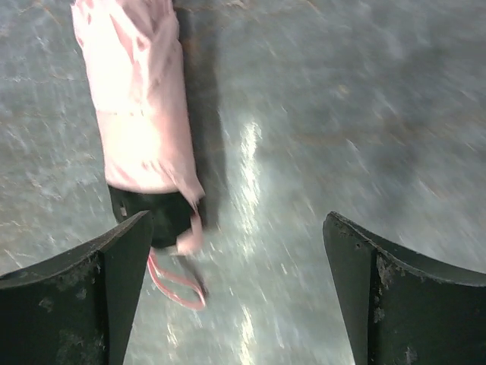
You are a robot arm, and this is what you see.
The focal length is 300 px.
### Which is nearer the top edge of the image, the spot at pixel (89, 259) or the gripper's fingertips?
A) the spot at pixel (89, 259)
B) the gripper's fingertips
B

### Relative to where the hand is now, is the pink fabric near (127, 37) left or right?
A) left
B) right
A

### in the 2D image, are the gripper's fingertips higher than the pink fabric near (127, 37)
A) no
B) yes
A

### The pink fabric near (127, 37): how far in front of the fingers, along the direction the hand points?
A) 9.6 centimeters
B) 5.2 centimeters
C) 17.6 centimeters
A

